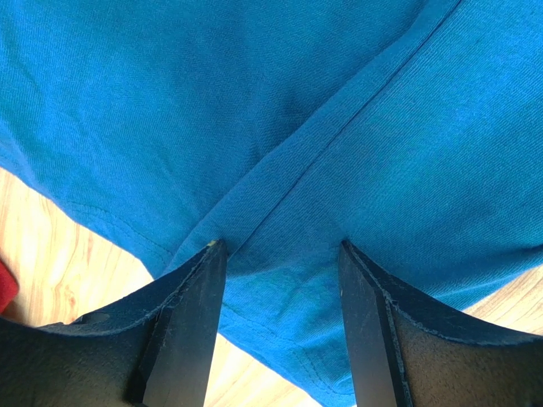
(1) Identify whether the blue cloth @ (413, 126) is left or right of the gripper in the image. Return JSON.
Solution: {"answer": "right"}
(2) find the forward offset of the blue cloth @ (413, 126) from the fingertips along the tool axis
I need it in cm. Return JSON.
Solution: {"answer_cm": 1.5}
